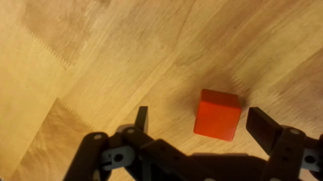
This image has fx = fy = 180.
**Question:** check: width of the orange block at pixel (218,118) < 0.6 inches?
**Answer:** no

